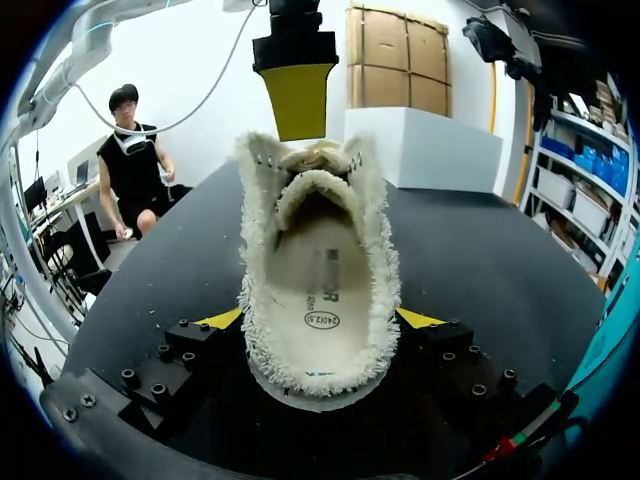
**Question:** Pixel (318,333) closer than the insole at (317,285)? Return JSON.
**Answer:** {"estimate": true}

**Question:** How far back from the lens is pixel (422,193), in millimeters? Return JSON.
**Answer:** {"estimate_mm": 328}

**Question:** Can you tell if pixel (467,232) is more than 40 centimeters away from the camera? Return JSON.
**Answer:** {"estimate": false}

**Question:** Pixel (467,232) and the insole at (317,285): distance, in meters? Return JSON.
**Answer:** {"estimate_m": 0.213}

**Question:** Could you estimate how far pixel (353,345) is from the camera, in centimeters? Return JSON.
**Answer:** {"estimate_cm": 8.5}

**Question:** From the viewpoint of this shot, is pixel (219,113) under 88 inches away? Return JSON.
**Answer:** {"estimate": true}

